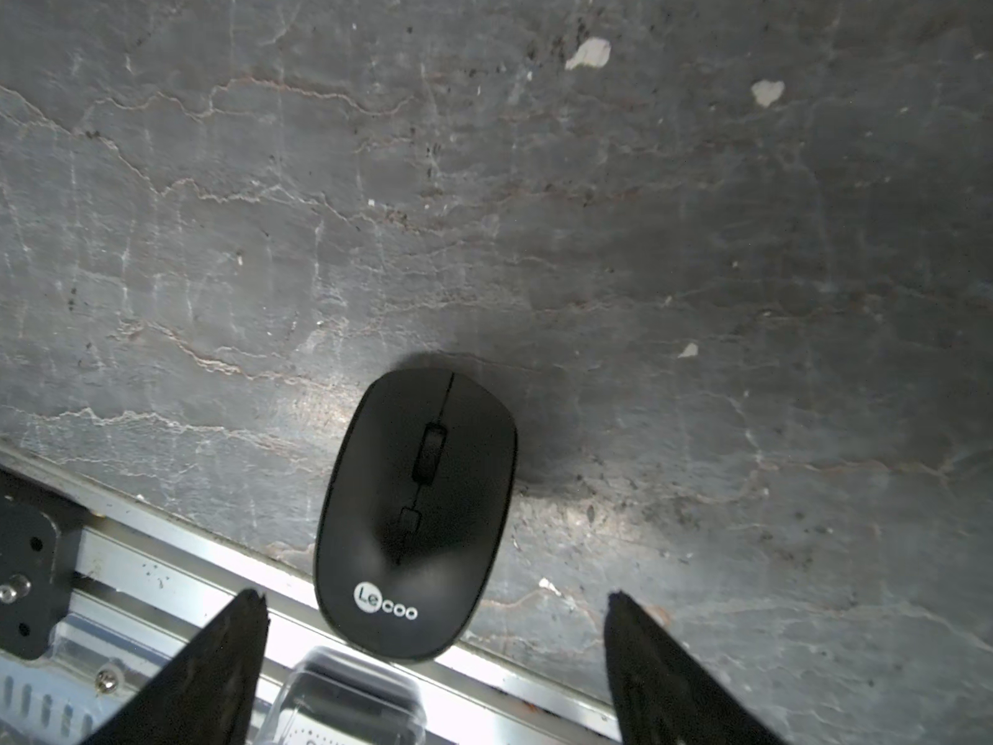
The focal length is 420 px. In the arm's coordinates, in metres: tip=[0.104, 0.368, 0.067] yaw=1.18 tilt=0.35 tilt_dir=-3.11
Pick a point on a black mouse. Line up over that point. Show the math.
Black mouse: pixel (416, 513)
Where the gripper would land: (457, 535)
Error right in the image ≈ -0.012 m
Error up in the image ≈ 0.006 m
Image right, in the arm's axes = (cos(yaw), sin(yaw)) = (cos(1.18), sin(1.18)) = (0.381, 0.925)
Image up, in the arm's axes = (-sin(yaw), cos(yaw)) = (-0.925, 0.381)
Move = error right * image right + error up * image up = -0.012 * (0.381, 0.925) + 0.006 * (-0.925, 0.381) = (-0.010, -0.009) m
Goal = tip + move = (0.104, 0.368) + (-0.010, -0.009) = (0.094, 0.359) m
Length of the move = sqrt((-0.010)^2 + (-0.009)^2) = 0.013 m
Already lined up (within 0.02 m)? 0.013 < 0.02, so yes
